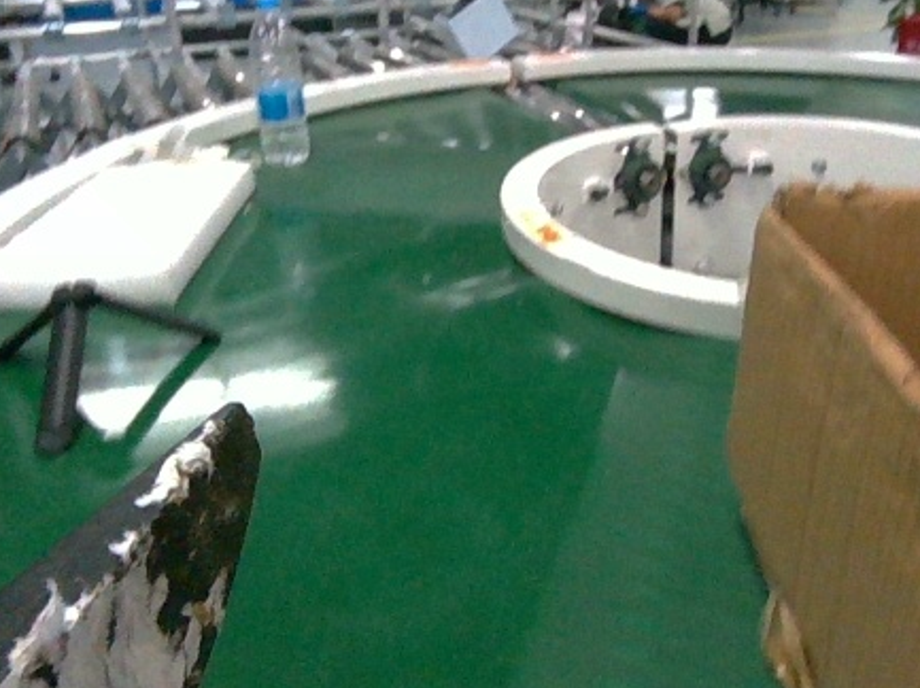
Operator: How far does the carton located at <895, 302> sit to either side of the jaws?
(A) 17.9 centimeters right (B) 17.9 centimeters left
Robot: A
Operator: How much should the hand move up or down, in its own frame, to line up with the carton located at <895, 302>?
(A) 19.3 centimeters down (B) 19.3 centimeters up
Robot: A
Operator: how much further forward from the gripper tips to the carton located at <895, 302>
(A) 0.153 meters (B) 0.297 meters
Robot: B
